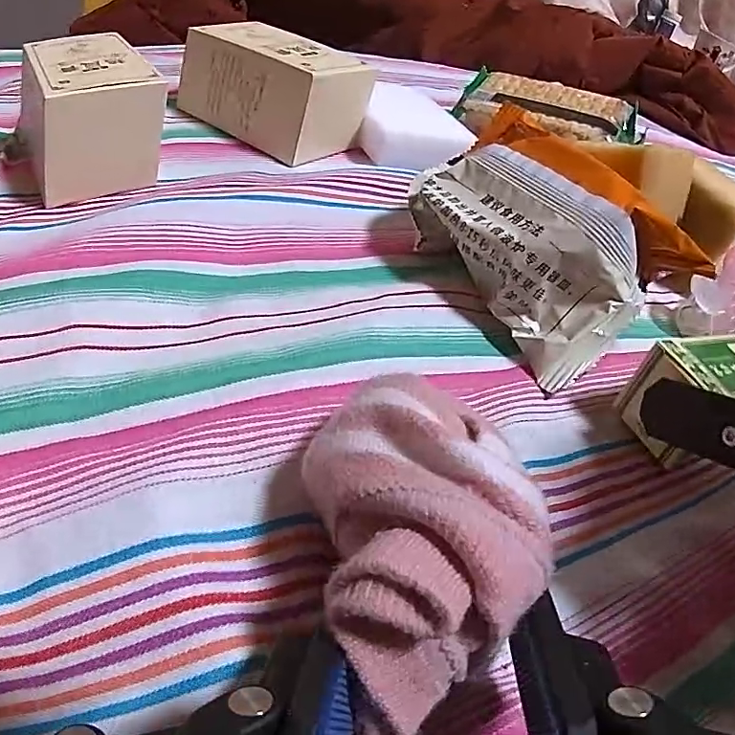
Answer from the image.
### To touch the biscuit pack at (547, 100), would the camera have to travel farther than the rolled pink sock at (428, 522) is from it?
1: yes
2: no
1

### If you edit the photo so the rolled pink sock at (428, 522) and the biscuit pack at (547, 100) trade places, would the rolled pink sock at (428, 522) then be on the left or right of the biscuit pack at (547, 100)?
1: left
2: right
2

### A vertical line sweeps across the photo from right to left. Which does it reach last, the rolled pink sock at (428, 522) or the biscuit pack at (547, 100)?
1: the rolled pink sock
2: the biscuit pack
1

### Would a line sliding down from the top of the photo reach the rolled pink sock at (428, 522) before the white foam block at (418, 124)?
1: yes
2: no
2

